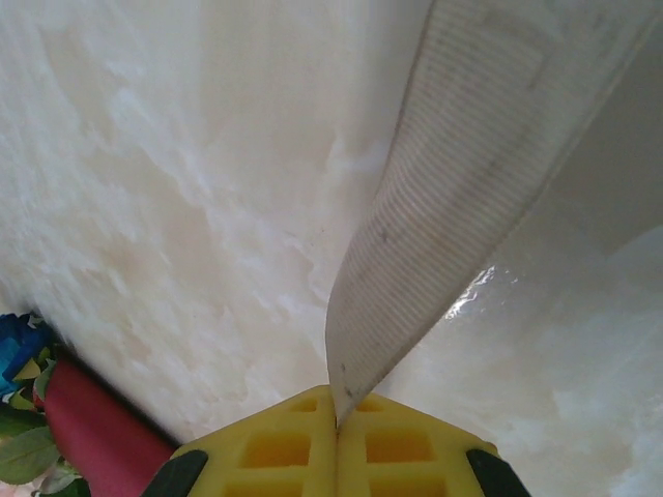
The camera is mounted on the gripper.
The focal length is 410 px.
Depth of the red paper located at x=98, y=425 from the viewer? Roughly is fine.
284 millimeters
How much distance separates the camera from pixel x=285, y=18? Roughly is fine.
89 millimeters
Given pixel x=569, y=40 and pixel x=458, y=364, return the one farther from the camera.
pixel x=458, y=364
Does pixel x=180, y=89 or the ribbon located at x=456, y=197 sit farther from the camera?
pixel x=180, y=89
